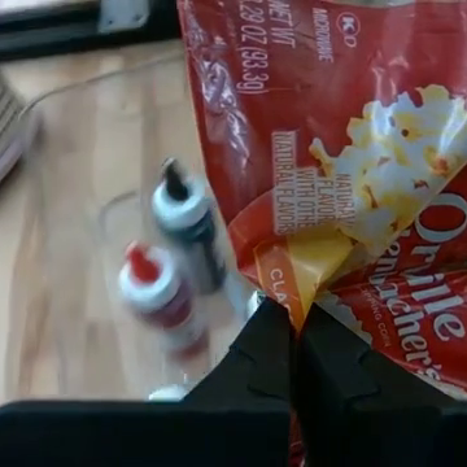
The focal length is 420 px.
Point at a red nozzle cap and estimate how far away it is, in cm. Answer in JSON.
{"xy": [144, 266], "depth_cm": 19.9}
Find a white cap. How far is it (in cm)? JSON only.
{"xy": [147, 296], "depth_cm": 20.4}
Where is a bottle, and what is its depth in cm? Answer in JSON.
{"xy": [182, 203], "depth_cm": 22.7}
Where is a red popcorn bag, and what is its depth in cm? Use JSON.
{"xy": [385, 105], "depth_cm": 9.2}
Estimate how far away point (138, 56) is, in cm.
45.1
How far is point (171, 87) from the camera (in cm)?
42.4
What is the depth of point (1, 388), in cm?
27.8
